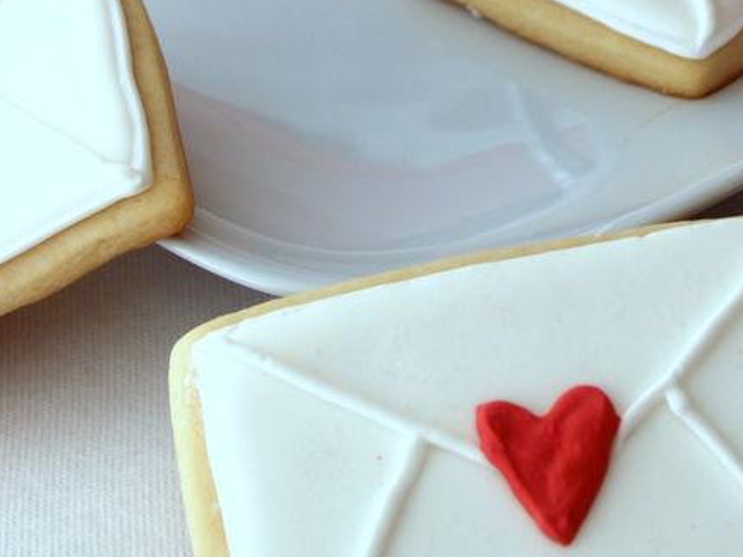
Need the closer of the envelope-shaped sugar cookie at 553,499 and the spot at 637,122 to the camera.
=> The envelope-shaped sugar cookie at 553,499, I think.
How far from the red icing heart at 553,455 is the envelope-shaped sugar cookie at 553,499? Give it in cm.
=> Looks like 0.6 centimetres.
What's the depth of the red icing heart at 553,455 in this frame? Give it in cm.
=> It's about 41.3 centimetres away.
